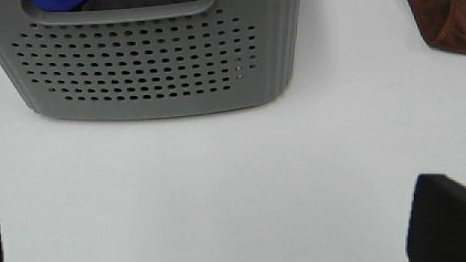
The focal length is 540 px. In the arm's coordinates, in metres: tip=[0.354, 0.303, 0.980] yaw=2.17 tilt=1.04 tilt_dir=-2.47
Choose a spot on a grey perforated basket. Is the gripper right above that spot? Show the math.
Grey perforated basket: at (215, 53)
Where the gripper would land: below the image
Gap right in the image ~ -0.006 m
Gap up in the image ~ 0.200 m
Image right, in the arm's axes = (cos(yaw), sin(yaw)) = (cos(2.17), sin(2.17)) = (-0.564, 0.826)
Image up, in the arm's axes = (-sin(yaw), cos(yaw)) = (-0.826, -0.564)
Move = gap right * image right + gap up * image up = -0.006 * (-0.564, 0.826) + 0.200 * (-0.826, -0.564) = (-0.162, -0.118) m
Target = tip + move = (0.354, 0.303) + (-0.162, -0.118) = (0.192, 0.185) m
Length of the move = sqrt((-0.162)**2 + (-0.118)**2) = 0.200 m
Lined up (within 0.02 m)? 0.200 >= 0.02, so no
